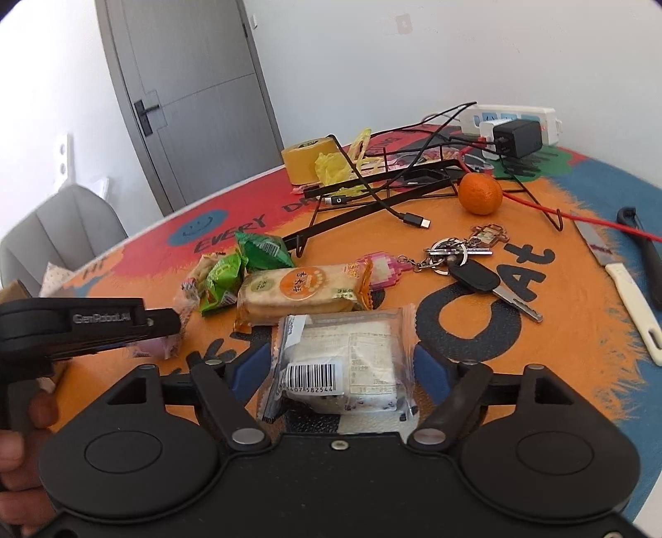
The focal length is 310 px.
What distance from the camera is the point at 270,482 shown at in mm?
44

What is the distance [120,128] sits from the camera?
4.357 ft

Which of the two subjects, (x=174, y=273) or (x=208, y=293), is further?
(x=174, y=273)

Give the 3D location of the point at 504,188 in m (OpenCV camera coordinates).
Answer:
(0.185, -0.095, 0.305)

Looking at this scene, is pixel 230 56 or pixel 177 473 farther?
pixel 230 56

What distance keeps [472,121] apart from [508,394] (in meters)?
0.499

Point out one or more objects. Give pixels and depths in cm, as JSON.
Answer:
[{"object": "white packet", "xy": [346, 364], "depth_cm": 12.3}]

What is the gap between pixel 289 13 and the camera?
965 mm

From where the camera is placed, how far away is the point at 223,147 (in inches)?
67.56

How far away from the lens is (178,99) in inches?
56.60

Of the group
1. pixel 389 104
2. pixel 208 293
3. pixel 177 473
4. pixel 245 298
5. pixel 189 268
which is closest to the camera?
pixel 177 473

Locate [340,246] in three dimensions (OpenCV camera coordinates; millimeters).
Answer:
(0, -23, 272)

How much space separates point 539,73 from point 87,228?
1.233m

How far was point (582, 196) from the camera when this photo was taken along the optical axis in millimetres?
263

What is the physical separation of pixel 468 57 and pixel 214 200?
1.894 ft

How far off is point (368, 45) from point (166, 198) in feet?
4.984

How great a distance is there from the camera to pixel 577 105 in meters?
0.341

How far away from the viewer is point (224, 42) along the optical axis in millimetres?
1387
